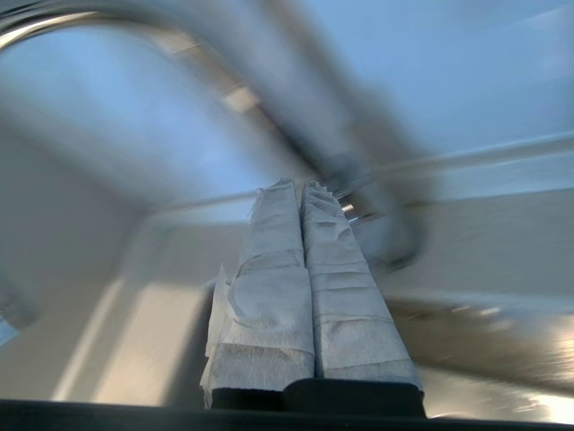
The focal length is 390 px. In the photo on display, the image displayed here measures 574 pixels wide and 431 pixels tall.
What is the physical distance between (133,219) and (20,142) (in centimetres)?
20.0

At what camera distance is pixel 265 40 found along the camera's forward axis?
274mm

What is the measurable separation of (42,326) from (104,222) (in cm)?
17.5

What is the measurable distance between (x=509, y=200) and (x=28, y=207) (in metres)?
0.58

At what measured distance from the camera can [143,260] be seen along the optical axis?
0.63 meters

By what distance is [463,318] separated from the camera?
0.32 meters

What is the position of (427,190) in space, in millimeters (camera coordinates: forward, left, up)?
(354, -124, 22)

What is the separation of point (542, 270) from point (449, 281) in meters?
0.06

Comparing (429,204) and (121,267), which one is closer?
(429,204)

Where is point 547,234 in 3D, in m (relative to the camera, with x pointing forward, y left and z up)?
(0.293, -0.189, -0.014)

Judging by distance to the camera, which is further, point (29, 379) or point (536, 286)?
point (29, 379)

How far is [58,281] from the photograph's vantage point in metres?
0.54

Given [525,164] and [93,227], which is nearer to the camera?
[525,164]

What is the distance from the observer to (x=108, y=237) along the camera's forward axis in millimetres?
602

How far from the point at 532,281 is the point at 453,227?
0.07m

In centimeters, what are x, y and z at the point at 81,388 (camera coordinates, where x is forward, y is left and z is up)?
(52.5, 29.5, -24.8)

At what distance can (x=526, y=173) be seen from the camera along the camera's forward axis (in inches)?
11.98

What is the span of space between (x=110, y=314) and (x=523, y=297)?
540 millimetres

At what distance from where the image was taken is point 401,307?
347 millimetres

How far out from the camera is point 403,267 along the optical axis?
0.35 m

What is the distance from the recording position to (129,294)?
59.8cm
